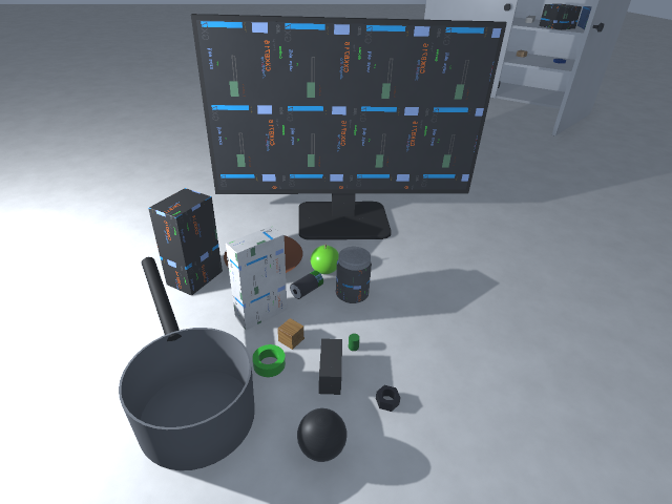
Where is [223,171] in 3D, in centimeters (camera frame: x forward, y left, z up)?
(101.7, 25.5, 18.1)

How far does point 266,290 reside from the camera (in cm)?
78.6

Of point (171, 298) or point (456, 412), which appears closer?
point (456, 412)

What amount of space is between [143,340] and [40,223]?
52.2cm

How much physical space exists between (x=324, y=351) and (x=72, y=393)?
38.7cm

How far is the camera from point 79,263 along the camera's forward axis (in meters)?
0.947

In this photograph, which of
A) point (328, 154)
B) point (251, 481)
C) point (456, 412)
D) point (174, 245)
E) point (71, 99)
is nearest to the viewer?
point (251, 481)

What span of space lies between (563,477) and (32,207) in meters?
1.255

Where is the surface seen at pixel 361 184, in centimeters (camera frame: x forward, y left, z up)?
(105.8, -6.0, 15.9)

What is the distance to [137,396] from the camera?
2.087 feet

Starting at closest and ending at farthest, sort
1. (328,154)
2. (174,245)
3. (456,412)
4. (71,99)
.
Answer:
(456,412), (174,245), (328,154), (71,99)

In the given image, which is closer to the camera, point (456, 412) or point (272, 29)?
point (456, 412)

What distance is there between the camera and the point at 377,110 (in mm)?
960

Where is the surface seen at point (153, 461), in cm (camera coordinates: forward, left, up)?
(59.5, 24.1, -27.7)

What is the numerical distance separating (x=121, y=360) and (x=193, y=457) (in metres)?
0.249

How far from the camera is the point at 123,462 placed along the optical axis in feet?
1.958

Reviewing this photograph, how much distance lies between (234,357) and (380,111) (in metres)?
0.592

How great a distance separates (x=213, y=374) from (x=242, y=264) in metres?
0.180

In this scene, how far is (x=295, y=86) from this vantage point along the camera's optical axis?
36.23 inches

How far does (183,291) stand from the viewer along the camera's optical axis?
87.8cm

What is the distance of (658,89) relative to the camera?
7.359ft

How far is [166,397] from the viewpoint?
677 millimetres
